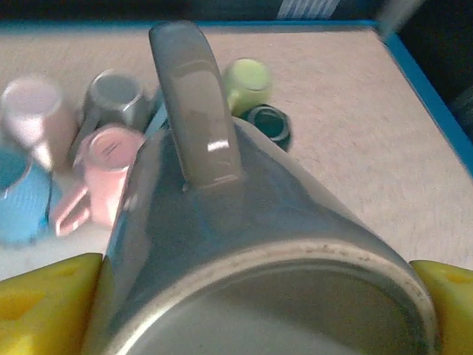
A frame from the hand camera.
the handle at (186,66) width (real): 1.3 cm.
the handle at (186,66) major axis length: 4.1 cm.
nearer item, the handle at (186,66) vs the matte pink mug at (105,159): The handle.
